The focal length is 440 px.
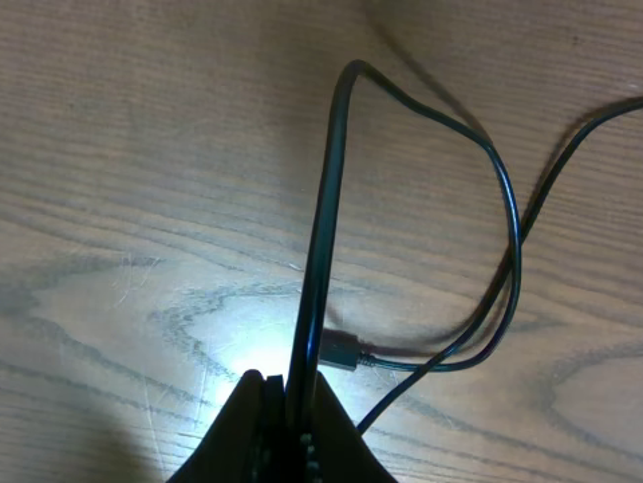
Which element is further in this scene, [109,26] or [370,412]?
[370,412]

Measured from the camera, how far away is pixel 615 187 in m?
0.242

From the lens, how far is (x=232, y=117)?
21.9 cm

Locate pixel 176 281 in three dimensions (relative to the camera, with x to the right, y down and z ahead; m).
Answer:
(-0.078, 0.021, 0.228)

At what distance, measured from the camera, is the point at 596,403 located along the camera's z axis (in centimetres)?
26.0

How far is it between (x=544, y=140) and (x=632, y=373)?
0.468 ft

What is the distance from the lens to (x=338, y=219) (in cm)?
23.1

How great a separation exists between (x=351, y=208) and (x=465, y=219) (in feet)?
0.200

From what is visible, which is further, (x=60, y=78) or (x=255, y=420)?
(x=60, y=78)

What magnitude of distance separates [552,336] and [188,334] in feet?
0.662

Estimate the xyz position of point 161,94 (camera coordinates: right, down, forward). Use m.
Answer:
(-0.081, -0.074, 0.214)

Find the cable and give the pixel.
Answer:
(323,230)

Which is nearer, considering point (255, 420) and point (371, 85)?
point (255, 420)

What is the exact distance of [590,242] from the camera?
0.246 metres

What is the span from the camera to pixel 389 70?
8.76 inches

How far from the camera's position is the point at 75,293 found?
224mm

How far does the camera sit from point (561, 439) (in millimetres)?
262

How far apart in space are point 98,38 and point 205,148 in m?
0.076
